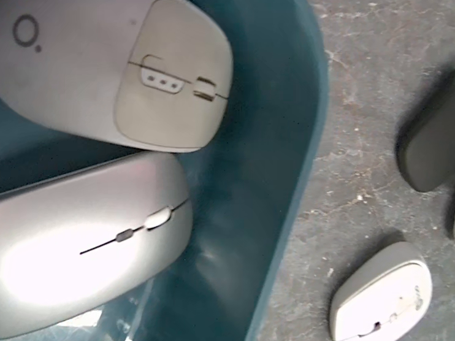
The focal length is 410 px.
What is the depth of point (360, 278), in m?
0.294
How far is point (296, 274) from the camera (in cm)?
27.6
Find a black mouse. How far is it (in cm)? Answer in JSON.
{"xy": [442, 133], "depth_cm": 30.9}
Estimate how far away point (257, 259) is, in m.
0.184
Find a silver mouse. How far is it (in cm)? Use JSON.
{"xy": [42, 251], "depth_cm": 16.2}
